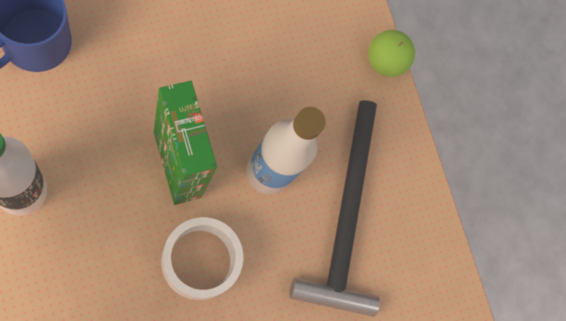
Find the distance between the spot at pixel (215,176) and the camera. (in cm) Just the number. Answer: 93
Find the distance between the bottle at (286,151) and the camera. (in cm) Just the number. Answer: 79
Find the distance between the box at (183,142) and the camera. (in cm) Just the number. Answer: 76
Find the distance between the hammer at (346,231) and the camera. (in cm) Just the number. Answer: 93
Find the distance between the spot at pixel (215,54) and the camera. (in cm) Just the number. Answer: 97
Find the distance between the spot at pixel (155,148) and the camera. (in cm) Just the number. Answer: 93
How far is it from the hammer at (346,231) over to the spot at pixel (215,176) (cm)? Just the number. Answer: 18
